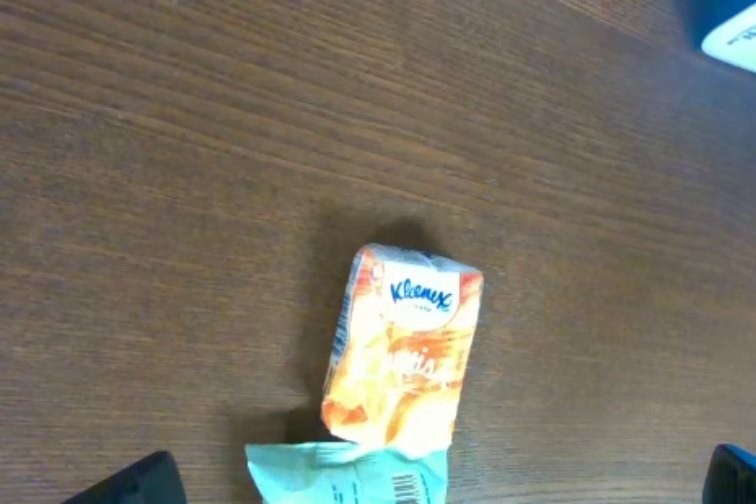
What's the forward offset of the orange packet from the fingertips along the tool axis? Answer: 10.9 centimeters
How far away from the fingertips is the pale green wipes pack? Answer: 12.2 centimeters
The orange packet sideways from the fingers: how far? Answer: 1.6 centimeters to the left
